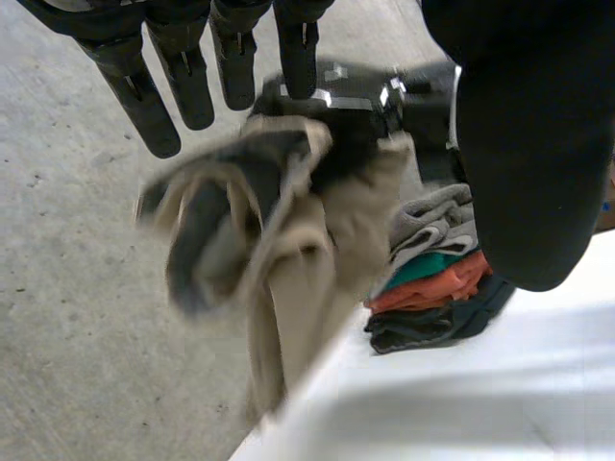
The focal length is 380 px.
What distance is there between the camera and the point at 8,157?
0.577 metres

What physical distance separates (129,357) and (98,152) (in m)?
0.367

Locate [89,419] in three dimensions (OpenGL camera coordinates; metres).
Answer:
(-0.318, -0.270, -0.544)

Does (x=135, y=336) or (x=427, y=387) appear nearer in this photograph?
(x=427, y=387)

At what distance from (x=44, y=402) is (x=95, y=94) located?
53.6cm

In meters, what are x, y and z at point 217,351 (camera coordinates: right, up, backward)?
(-0.173, -0.223, -0.715)

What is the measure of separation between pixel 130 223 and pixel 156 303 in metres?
0.151

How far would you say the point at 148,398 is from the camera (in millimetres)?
605

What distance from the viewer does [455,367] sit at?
20.99 inches

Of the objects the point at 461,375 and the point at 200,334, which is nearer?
the point at 461,375

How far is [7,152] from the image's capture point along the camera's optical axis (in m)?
0.580

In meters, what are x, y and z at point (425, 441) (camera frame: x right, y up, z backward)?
(0.139, -0.248, -0.446)

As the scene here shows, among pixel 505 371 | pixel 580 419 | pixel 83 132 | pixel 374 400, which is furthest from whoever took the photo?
pixel 83 132

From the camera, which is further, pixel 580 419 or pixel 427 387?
pixel 427 387

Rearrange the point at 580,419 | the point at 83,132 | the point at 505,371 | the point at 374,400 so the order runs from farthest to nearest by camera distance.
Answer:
the point at 83,132 > the point at 374,400 > the point at 505,371 > the point at 580,419

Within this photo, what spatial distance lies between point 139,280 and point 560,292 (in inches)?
26.60

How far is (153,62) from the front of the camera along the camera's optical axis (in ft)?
2.712

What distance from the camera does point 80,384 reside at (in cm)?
54.8

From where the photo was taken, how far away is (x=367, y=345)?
74.0cm

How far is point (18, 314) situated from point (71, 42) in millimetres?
517

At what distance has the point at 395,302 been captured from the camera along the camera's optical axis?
0.651 meters

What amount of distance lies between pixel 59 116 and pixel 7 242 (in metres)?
0.242

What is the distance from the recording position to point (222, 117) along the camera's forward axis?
2.999ft
